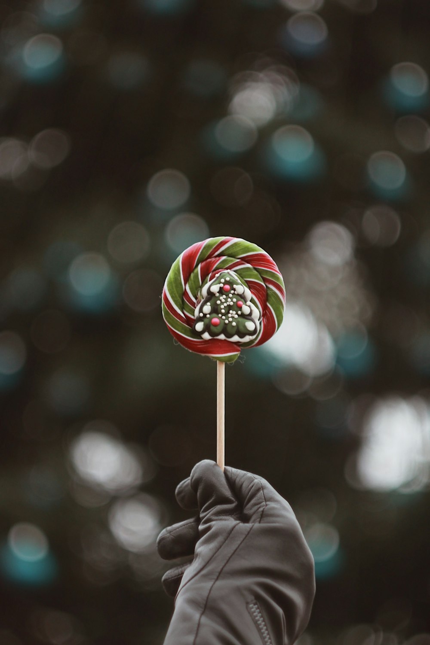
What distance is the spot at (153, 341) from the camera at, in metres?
0.872 m.

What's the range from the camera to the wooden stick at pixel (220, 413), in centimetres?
56.2 cm.

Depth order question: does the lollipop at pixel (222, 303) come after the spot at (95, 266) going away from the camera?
No.

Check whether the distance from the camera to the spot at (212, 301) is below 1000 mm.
Yes.

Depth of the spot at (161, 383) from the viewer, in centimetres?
84.9 cm.

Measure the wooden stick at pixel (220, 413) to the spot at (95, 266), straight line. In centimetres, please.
34.3 cm.

